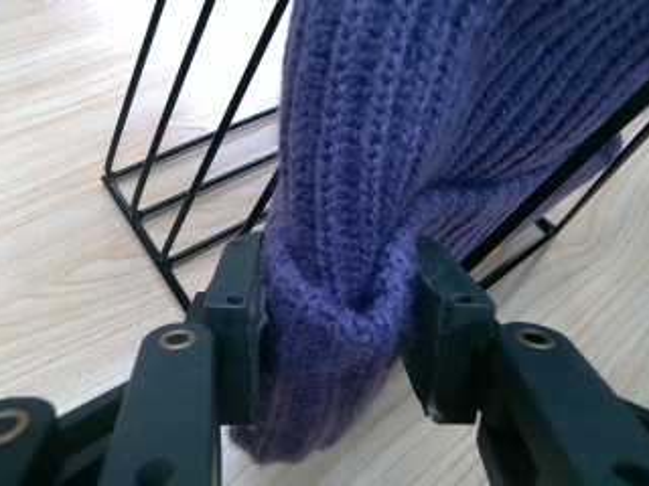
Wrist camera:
* **farther target (pixel (136, 128), pixel (118, 258)):** pixel (136, 128)
* **pixel (92, 337) distance from lens:** 17.7 cm
* **pixel (132, 296) distance from lens:** 19.0 cm
